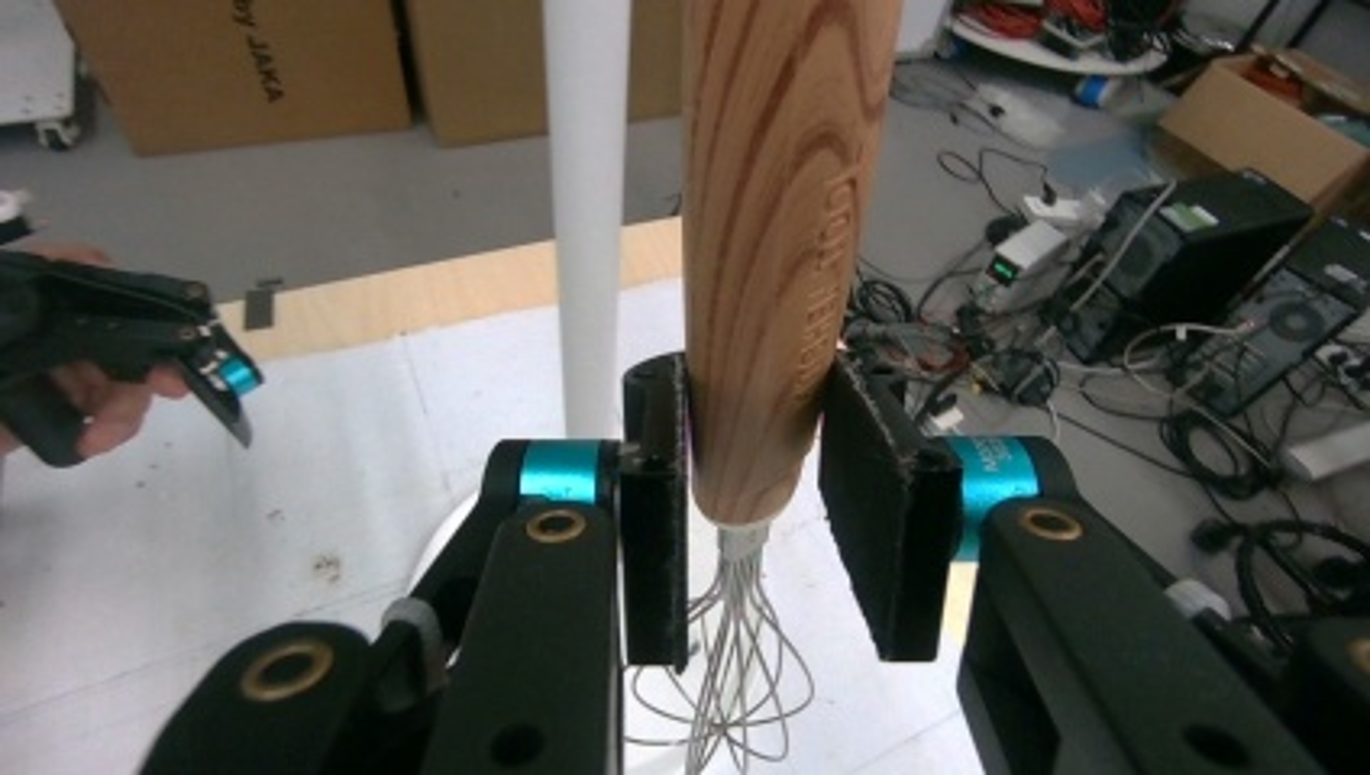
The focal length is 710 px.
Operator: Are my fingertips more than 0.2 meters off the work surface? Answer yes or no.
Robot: Yes
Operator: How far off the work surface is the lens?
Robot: The camera is at 0.407 meters.
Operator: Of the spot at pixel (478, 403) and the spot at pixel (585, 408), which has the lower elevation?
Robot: It's the spot at pixel (478, 403).
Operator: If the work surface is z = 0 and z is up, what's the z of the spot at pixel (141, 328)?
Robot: Its height is 0.188 meters.
